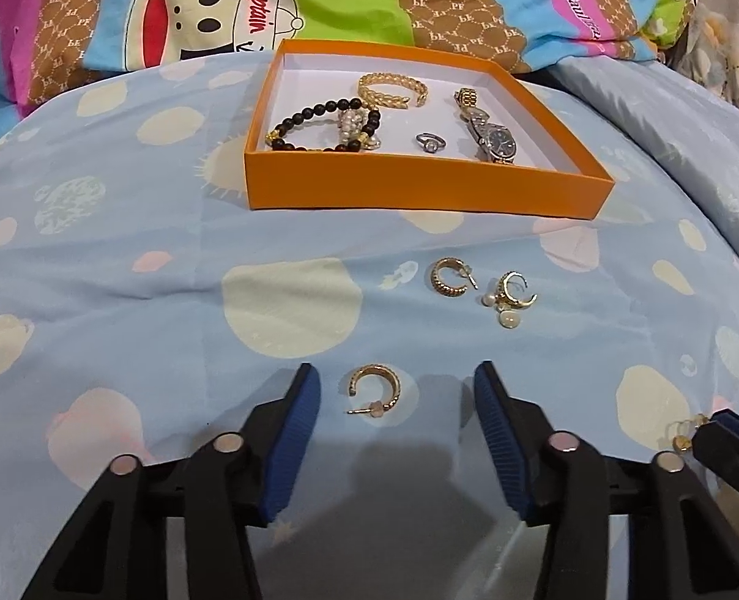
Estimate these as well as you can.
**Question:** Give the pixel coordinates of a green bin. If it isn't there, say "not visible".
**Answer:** not visible

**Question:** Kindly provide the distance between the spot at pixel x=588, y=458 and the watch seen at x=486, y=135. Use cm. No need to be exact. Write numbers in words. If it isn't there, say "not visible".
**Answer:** twenty-one centimetres

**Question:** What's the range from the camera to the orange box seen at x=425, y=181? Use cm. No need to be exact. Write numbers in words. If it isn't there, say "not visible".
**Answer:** seventeen centimetres

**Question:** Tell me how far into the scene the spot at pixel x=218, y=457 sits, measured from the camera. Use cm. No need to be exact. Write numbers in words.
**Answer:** seven centimetres

